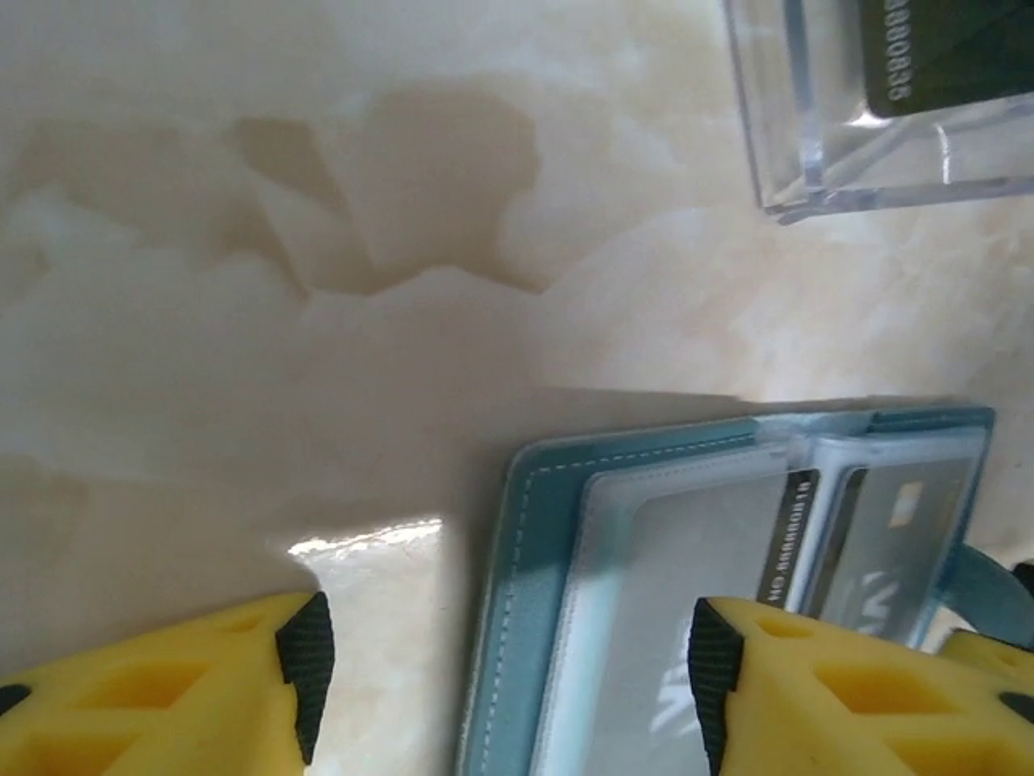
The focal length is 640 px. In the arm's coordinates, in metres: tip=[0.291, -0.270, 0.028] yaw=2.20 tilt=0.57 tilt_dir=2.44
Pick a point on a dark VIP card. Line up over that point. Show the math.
Dark VIP card: pixel (934, 55)
Going straight down, the gripper lands at: (492, 604)
Gap right in the picture ≈ 0.074 m
Gap up in the picture ≈ 0.081 m
Picture right, in the arm's axes = (cos(yaw), sin(yaw)) = (cos(2.20), sin(2.20)) = (-0.589, 0.808)
Picture up, in the arm's axes = (-sin(yaw), cos(yaw)) = (-0.808, -0.589)
Move = gap right · picture right + gap up · picture up = 0.074 · (-0.589, 0.808) + 0.081 · (-0.808, -0.589) = (-0.109, 0.012) m
Target = tip + move = (0.291, -0.270) + (-0.109, 0.012) = (0.182, -0.258) m
Distance to move = √((-0.109)² + 0.012²) = 0.110 m
Lined up to begin with (within 0.02 m)? 0.110 ≥ 0.02, so no
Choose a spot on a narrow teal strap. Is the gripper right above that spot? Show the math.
Narrow teal strap: pixel (981, 594)
Going straight down, the gripper lands at: (492, 604)
Gap right in the picture ≈ 0.152 m
Gap up in the picture ≈ -0.048 m
Picture right, in the arm's axes = (cos(yaw), sin(yaw)) = (cos(2.20), sin(2.20)) = (-0.589, 0.808)
Picture up, in the arm's axes = (-sin(yaw), cos(yaw)) = (-0.808, -0.589)
Move = gap right · picture right + gap up · picture up = 0.152 · (-0.589, 0.808) + (-0.048) · (-0.808, -0.589) = (-0.051, 0.151) m
Target = tip + move = (0.291, -0.270) + (-0.051, 0.151) = (0.240, -0.119) m
Distance to move = √((-0.051)² + 0.151²) = 0.159 m
Lined up (within 0.02 m)? 0.159 ≥ 0.02, so no
